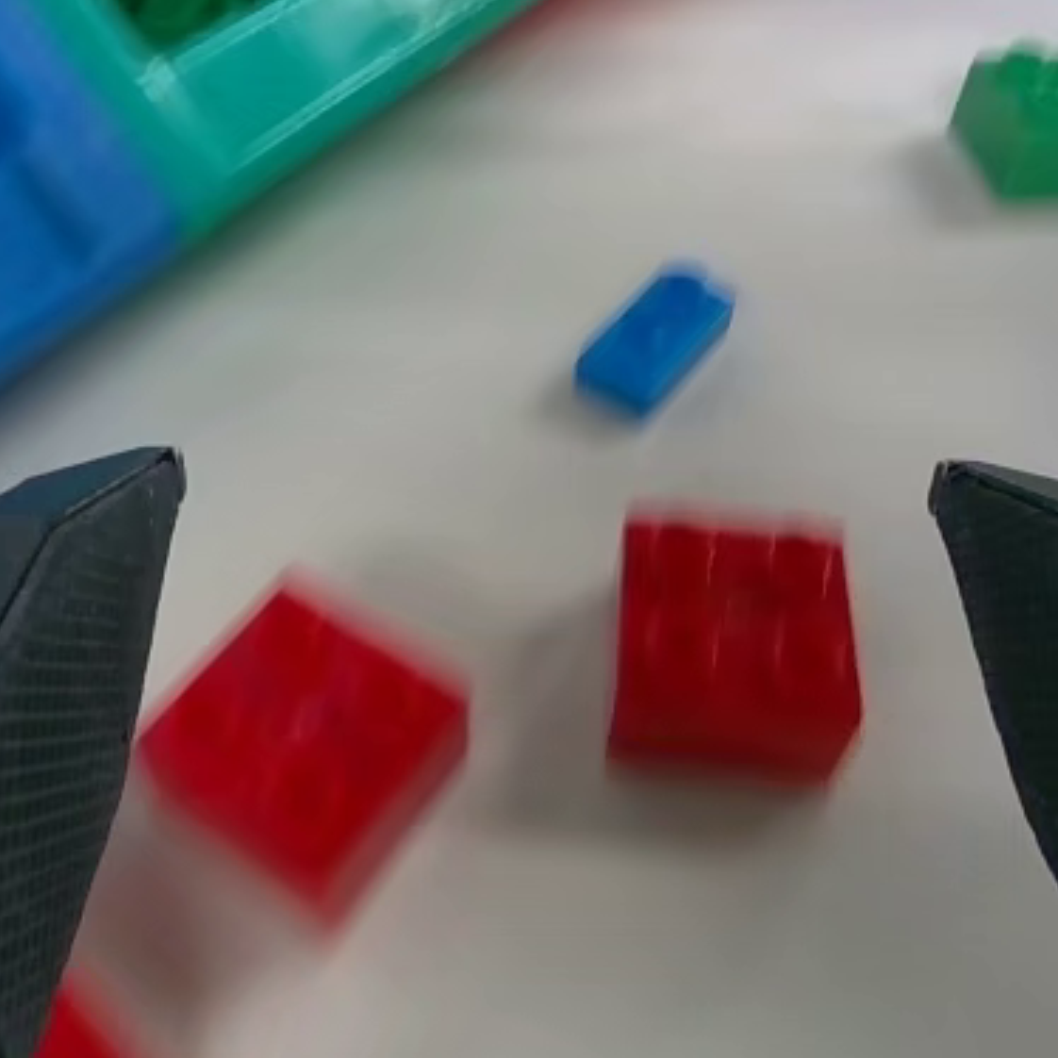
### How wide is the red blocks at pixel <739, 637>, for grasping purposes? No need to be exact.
0.03 metres.

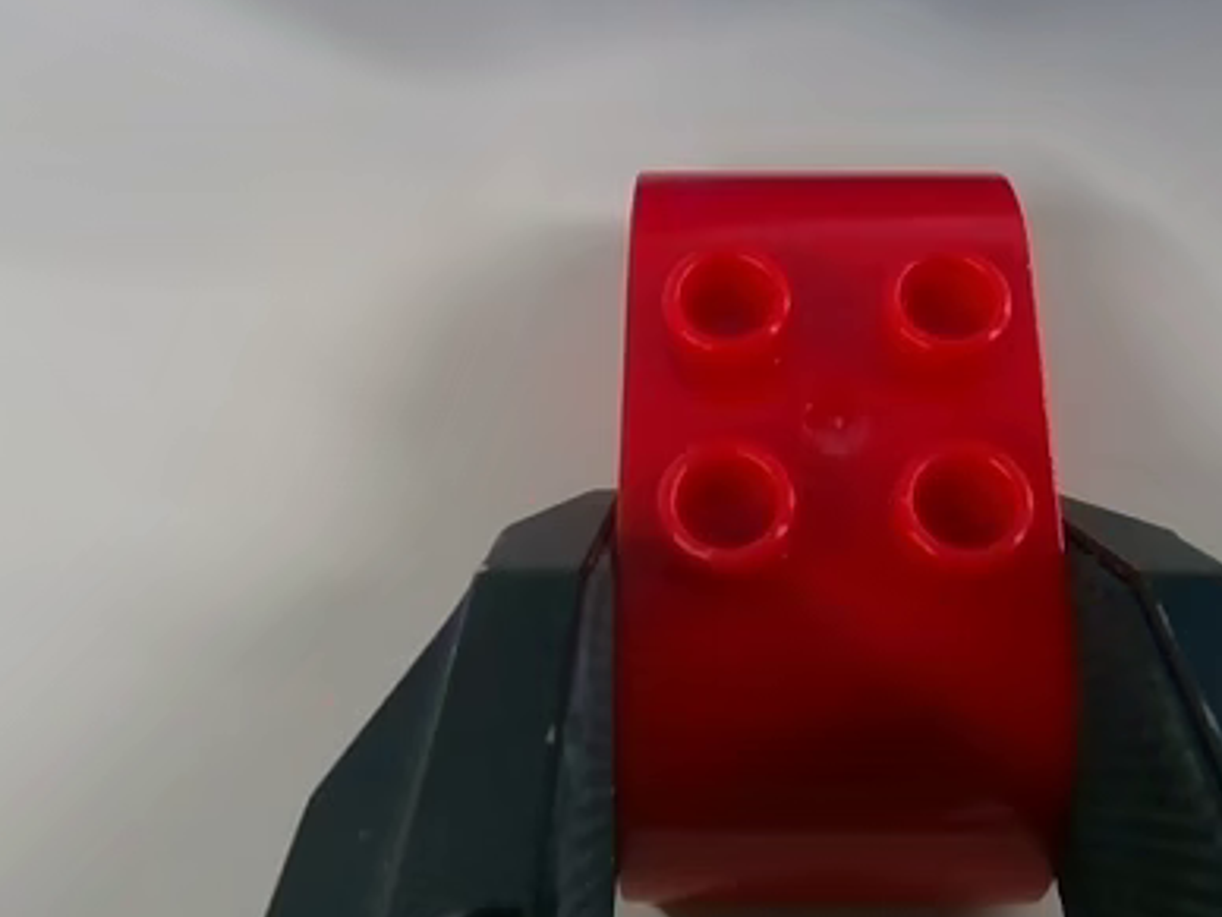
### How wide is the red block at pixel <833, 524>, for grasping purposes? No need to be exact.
0.03 metres.

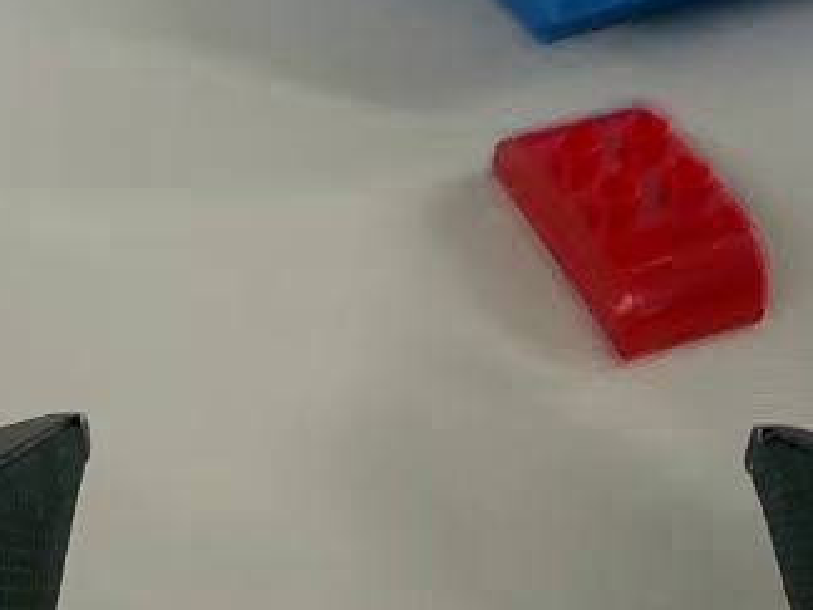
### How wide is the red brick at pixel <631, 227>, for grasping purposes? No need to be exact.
0.03 metres.

